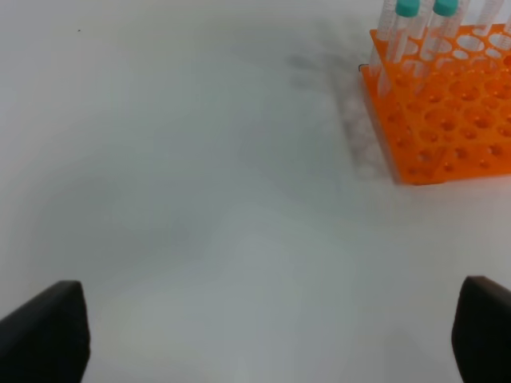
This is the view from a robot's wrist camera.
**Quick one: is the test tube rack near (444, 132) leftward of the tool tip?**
No

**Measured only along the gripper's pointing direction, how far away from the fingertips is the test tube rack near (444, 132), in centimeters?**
About 28.3 centimeters

